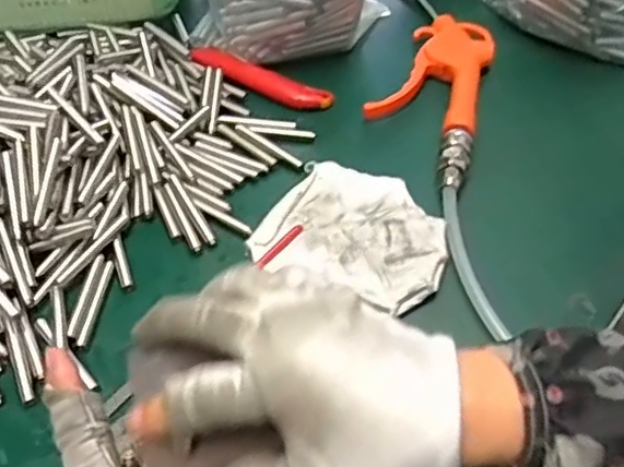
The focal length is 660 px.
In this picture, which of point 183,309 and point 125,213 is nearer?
point 183,309

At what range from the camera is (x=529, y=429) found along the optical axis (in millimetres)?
257

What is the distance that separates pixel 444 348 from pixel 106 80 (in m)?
0.332

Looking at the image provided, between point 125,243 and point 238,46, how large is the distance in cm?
19.1

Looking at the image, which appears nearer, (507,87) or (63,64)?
(63,64)

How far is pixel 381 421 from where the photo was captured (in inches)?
9.72

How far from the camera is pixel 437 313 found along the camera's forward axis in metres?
0.392

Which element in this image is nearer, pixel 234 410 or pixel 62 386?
pixel 234 410

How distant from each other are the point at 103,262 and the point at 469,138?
255mm

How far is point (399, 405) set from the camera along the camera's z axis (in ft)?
0.814

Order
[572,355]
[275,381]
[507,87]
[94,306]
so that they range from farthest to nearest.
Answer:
[507,87]
[94,306]
[572,355]
[275,381]

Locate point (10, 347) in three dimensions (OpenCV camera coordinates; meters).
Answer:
(-0.166, 0.063, 0.376)

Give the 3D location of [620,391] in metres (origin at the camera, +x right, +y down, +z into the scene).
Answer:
(0.121, 0.062, 0.257)

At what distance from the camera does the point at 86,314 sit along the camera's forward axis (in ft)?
1.281

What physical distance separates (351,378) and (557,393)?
0.084 meters

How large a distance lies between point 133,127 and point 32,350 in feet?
0.552

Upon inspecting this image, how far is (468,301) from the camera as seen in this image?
1.280ft

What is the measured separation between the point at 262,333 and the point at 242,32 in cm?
31.7

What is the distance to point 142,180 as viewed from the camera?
0.448 metres

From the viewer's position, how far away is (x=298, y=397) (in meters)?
0.247

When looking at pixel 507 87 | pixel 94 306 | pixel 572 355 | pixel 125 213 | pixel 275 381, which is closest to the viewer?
pixel 275 381

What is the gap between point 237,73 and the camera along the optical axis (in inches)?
20.64

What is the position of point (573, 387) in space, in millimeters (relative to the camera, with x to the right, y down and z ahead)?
(104, 61, 260)
